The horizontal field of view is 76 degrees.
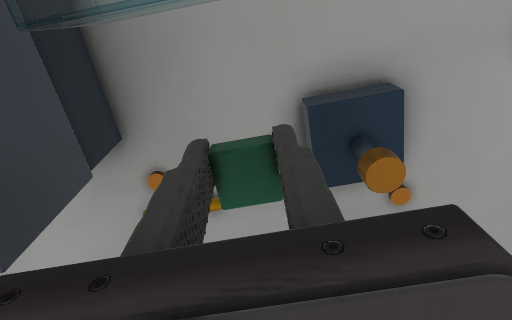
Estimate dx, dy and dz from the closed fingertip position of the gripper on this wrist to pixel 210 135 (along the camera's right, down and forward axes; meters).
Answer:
(-0.047, -0.024, 0.202)

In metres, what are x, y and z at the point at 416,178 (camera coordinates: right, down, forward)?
(0.206, 0.024, 0.419)

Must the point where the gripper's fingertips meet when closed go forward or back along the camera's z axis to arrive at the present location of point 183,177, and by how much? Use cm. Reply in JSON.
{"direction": "back", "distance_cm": 4.8}

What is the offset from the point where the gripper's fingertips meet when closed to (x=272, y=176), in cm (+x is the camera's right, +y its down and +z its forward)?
(1.6, 1.4, -0.9)

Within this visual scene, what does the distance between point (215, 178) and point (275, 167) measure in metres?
0.033

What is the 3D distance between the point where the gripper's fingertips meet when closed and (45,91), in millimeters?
173

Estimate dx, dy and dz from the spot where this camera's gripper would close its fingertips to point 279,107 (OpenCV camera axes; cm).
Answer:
(3.4, -5.6, 19.0)

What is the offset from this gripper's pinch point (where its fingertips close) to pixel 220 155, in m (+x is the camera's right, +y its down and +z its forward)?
(-0.011, 0.003, -0.015)

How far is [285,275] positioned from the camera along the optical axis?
0.063m

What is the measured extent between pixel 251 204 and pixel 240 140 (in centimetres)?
3.7

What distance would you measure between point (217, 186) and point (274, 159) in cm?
3.5

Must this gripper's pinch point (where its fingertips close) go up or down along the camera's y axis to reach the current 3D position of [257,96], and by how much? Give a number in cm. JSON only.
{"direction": "up", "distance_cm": 6.7}

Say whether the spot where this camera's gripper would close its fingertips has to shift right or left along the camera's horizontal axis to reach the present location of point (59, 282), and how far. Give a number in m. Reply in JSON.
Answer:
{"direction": "left", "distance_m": 0.037}

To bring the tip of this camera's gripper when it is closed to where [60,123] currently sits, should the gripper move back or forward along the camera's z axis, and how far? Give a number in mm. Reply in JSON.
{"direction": "forward", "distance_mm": 75}

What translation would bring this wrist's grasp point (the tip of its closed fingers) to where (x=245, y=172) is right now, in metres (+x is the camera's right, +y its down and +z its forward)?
(0.001, 0.012, -0.010)

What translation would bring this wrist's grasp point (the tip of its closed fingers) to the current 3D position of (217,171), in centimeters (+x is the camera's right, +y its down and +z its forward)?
(-1.3, 1.1, -1.1)

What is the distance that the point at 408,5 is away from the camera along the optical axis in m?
0.334

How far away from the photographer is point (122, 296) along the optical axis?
66mm

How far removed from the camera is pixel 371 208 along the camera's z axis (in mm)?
436

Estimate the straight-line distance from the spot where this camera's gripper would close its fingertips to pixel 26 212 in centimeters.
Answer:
14.8
